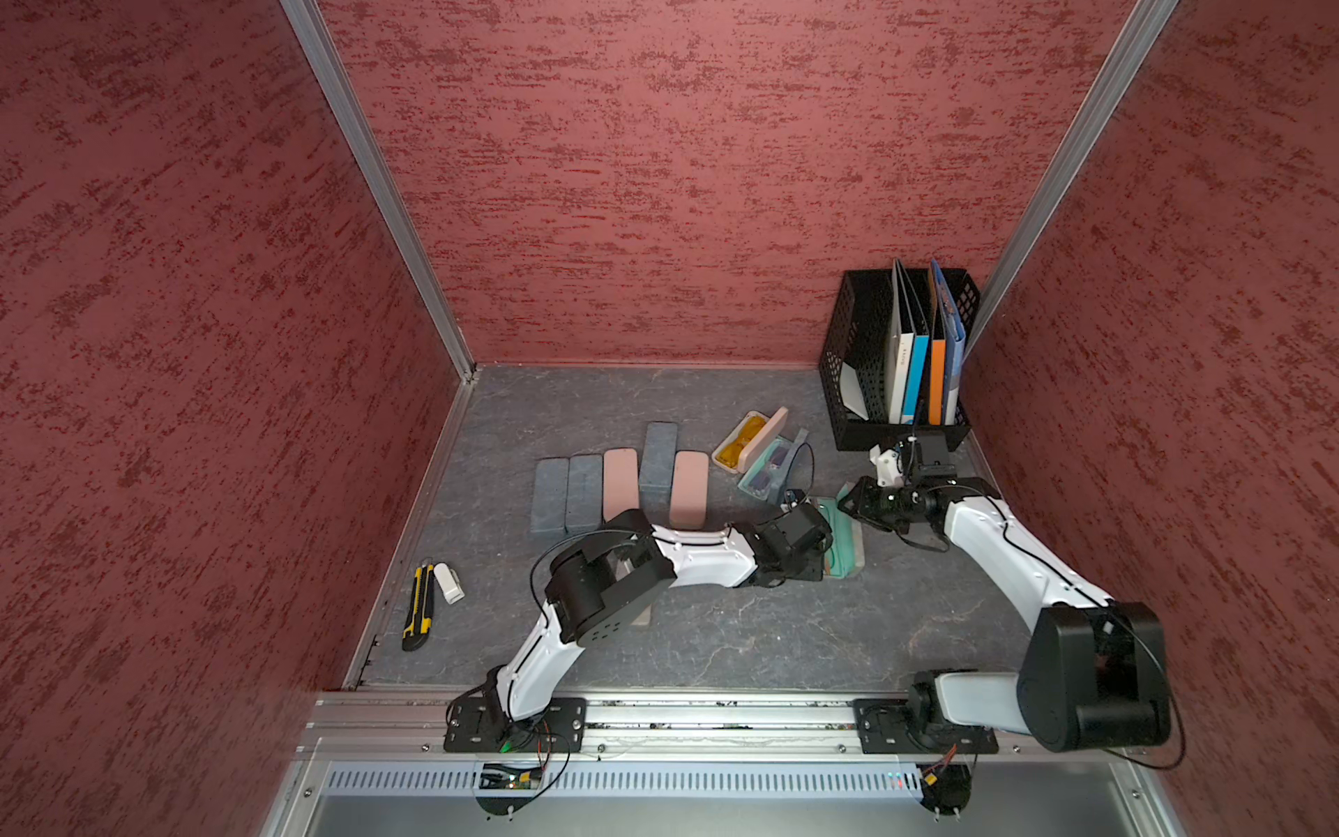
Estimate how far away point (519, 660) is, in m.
0.61
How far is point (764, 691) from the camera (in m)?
0.80
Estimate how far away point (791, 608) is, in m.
0.87
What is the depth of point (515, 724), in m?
0.63
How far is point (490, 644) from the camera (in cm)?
82.7
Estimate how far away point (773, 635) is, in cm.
84.3
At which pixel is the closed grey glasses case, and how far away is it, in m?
(551, 476), 0.999 m
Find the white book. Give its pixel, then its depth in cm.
(899, 353), 89.7 cm
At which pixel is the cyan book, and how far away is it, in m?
(916, 392), 0.962 m
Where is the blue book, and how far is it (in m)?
(954, 349), 0.867 m
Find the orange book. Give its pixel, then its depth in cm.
(936, 352), 89.4 cm
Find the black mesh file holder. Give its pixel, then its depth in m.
(853, 367), 1.219 m
